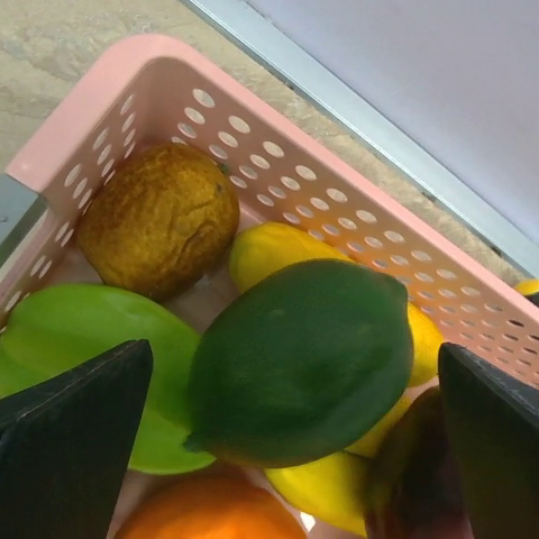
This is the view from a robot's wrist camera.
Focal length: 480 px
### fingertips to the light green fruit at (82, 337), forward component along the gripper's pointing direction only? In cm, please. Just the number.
1.5

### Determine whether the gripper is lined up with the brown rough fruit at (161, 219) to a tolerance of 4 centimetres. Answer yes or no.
No

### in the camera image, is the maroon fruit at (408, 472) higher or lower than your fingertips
Lower

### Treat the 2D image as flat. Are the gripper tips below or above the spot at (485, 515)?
Above

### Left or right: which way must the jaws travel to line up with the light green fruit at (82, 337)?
left

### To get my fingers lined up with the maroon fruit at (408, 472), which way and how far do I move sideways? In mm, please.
right 41

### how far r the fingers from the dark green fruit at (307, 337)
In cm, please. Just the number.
0.7

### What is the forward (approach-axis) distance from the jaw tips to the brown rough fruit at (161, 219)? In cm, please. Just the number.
5.6

